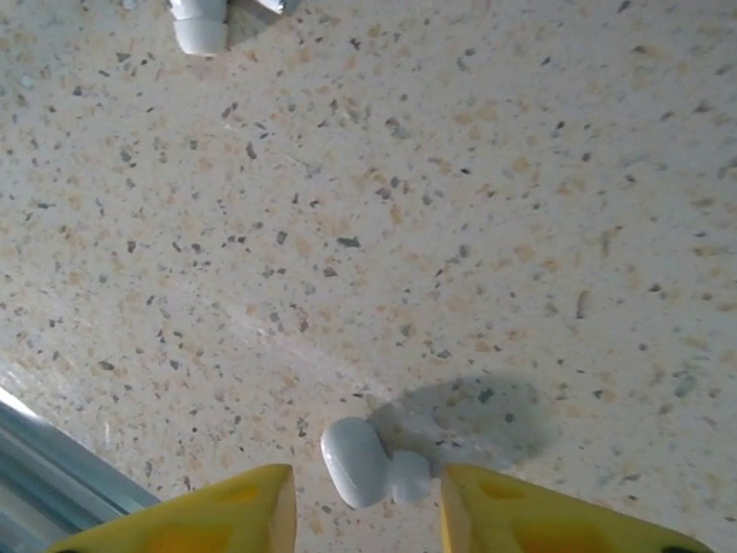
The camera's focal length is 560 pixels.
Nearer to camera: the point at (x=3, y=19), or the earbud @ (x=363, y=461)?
The earbud @ (x=363, y=461) is closest.

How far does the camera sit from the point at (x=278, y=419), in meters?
It's about 0.146 m away.

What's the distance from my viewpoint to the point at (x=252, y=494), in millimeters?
Depth: 78 mm.

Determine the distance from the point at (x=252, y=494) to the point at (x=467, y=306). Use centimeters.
Around 6.7 cm, point to point.

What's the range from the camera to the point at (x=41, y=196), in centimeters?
I'd say 16.1 cm.

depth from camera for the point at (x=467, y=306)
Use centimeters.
The point at (x=467, y=306) sits about 12.7 cm away.

